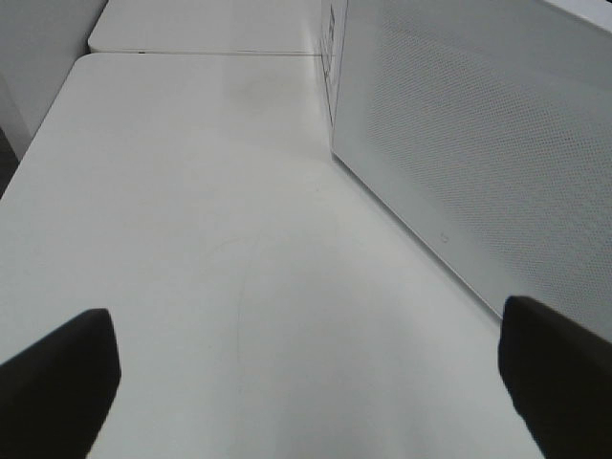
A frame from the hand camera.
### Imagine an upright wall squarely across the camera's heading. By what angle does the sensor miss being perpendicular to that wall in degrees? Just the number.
40

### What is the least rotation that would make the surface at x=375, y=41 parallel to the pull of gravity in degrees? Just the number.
0

